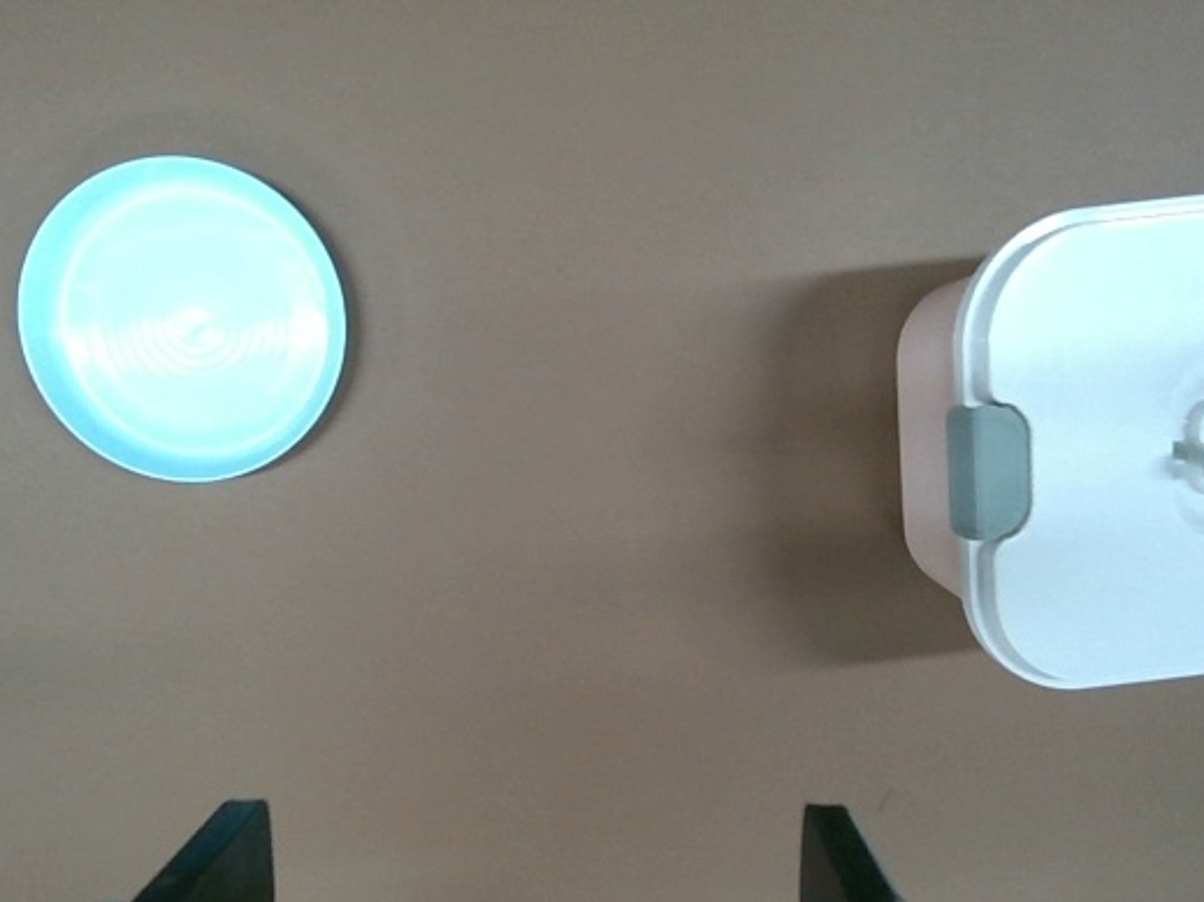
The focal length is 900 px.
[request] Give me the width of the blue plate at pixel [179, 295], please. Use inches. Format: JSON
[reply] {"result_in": 7.3}
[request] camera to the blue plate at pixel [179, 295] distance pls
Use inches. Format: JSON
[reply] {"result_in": 20.8}
